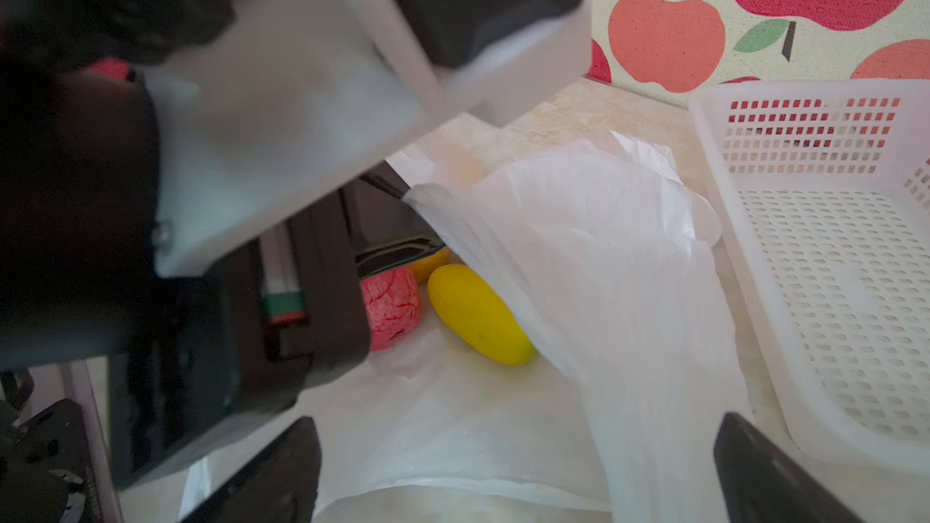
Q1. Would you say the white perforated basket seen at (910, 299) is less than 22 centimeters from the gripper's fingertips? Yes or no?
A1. no

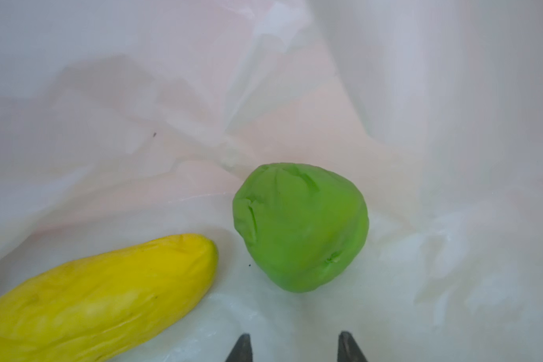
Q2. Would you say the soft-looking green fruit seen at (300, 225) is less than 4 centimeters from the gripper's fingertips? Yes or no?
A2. no

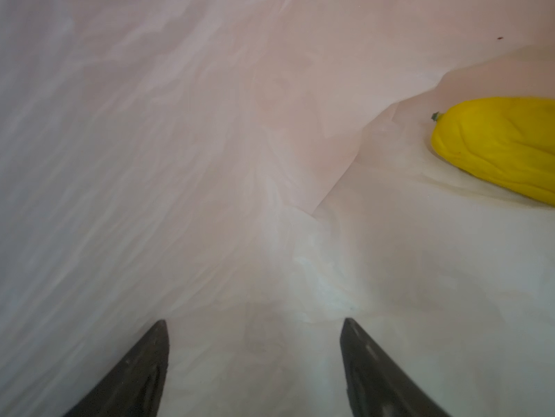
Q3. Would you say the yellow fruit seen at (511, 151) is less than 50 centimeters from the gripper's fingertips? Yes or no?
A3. yes

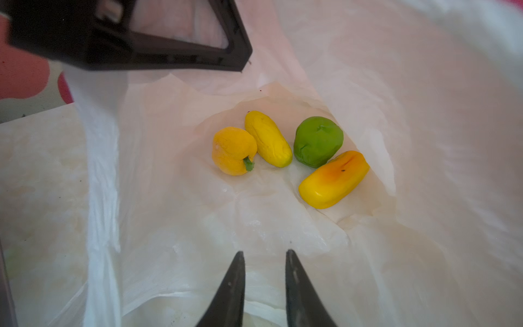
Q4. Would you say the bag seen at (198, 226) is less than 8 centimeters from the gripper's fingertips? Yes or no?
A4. no

